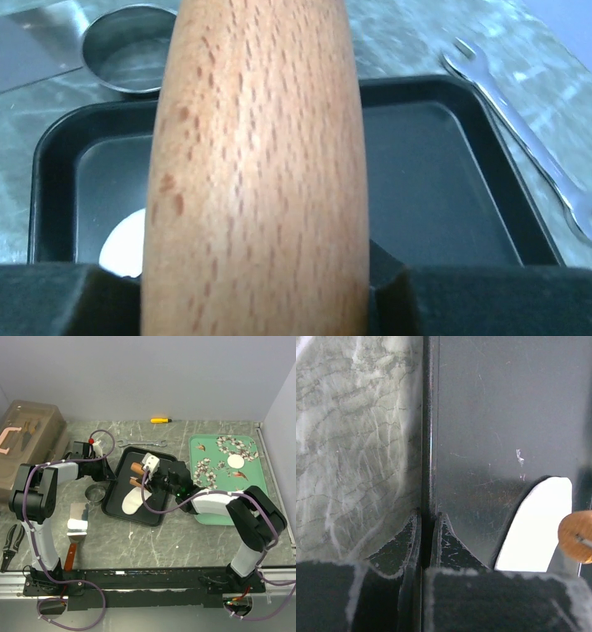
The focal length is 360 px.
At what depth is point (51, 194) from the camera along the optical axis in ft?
0.752

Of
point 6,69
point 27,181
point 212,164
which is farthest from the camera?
point 6,69

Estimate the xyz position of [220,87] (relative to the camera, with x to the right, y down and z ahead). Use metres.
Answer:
(-0.010, -0.011, 0.050)

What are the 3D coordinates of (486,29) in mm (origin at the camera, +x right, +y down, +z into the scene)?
(209, -151, 381)

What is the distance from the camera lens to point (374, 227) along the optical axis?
26.9cm

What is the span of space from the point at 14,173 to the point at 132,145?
2.99 inches

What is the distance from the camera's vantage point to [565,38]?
0.388 m

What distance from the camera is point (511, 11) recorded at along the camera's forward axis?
0.400 m

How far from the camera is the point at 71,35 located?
0.972ft

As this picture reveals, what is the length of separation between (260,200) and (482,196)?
0.298 metres

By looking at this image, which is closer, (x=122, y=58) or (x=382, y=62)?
(x=122, y=58)

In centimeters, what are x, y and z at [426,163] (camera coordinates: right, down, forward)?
(11.1, -0.4, 29.9)

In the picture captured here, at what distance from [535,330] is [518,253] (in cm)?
29.5

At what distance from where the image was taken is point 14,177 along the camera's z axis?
0.806ft

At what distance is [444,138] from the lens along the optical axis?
1.022 ft

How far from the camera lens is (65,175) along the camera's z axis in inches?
9.59

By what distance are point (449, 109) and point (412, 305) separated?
326 mm

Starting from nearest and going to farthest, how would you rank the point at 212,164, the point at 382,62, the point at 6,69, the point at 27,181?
the point at 212,164, the point at 27,181, the point at 6,69, the point at 382,62

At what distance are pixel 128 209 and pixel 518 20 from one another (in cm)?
44.0

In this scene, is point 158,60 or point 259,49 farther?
point 158,60

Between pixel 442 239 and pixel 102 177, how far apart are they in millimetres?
254

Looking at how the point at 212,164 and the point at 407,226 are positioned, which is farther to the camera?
the point at 407,226

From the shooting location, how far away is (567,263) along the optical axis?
0.930 ft
